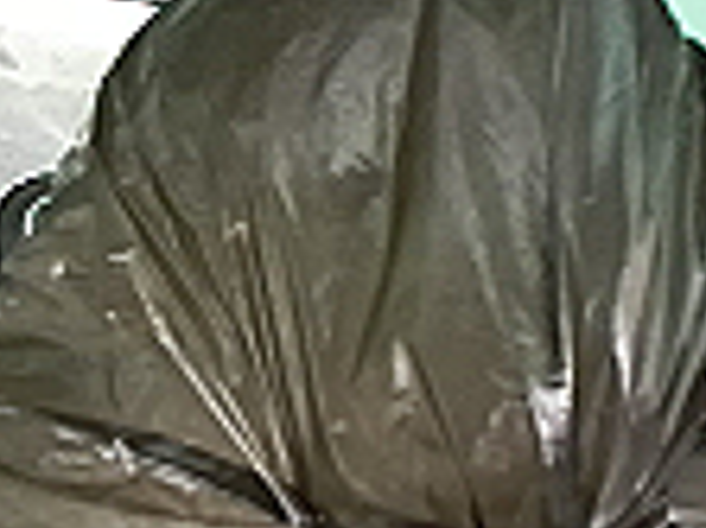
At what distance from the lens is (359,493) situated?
0.429ft

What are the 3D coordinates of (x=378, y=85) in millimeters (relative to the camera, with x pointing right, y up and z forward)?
(7, 45, 147)

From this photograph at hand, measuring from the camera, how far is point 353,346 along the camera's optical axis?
5.25 inches

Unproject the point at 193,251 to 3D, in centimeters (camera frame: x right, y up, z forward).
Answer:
(-4.1, 0.3, 15.0)

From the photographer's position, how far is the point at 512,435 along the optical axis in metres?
0.126

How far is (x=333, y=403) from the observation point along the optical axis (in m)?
0.133

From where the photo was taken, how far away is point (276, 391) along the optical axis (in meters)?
0.138

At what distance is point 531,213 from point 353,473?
0.074 metres

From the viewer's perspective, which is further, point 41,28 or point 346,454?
point 41,28

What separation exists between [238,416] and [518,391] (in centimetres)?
6.6

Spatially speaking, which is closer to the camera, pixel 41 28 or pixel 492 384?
pixel 492 384

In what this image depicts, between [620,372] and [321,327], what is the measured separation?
2.79 inches

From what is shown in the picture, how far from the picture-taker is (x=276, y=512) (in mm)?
136

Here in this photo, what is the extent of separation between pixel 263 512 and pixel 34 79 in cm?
72.3

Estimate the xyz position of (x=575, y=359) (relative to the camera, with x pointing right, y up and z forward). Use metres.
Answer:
(0.051, -0.022, 0.130)

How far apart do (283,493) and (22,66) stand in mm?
735

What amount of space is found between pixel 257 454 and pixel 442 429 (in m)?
0.045

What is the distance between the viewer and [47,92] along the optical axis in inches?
27.69

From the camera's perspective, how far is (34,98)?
0.696 metres

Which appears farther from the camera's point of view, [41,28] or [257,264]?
[41,28]

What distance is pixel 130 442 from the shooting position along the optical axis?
0.477 feet
